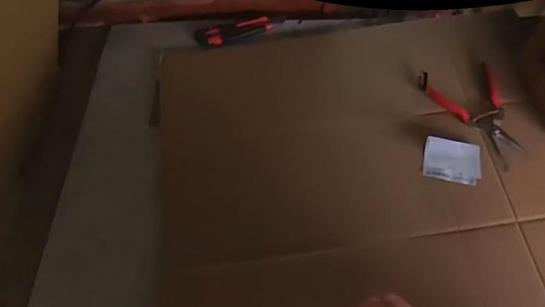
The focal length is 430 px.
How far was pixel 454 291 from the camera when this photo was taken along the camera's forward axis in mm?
585

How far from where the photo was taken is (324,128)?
0.717m

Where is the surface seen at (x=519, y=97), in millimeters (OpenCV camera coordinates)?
(403, -91, 695)

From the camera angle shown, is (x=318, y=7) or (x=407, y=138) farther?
(x=318, y=7)

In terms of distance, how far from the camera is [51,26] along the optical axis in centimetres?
63.2

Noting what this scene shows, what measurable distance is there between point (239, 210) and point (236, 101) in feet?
0.658

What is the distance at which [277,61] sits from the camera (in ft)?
2.564

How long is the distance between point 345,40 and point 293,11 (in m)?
0.119

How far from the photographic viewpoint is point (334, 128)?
0.713 m

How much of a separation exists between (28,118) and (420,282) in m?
0.603

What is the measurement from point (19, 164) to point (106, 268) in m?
0.191

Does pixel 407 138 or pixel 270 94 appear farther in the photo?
pixel 270 94

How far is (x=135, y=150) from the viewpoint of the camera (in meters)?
0.685

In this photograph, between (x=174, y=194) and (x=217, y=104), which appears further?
(x=217, y=104)

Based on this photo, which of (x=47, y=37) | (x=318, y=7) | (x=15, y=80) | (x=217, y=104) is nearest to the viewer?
(x=15, y=80)

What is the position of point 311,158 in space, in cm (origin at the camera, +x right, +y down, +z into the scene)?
(6.4, 0.8, 69.5)

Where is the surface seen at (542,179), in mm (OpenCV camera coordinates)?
(398, 39, 629)

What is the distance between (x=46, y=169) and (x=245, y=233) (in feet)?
1.107

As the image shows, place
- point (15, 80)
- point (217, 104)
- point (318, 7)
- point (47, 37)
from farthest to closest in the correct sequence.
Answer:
point (318, 7) → point (217, 104) → point (47, 37) → point (15, 80)

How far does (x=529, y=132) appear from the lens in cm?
66.6

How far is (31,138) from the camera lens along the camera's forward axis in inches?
24.67

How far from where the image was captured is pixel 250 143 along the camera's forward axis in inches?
27.71

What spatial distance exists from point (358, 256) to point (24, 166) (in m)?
0.506
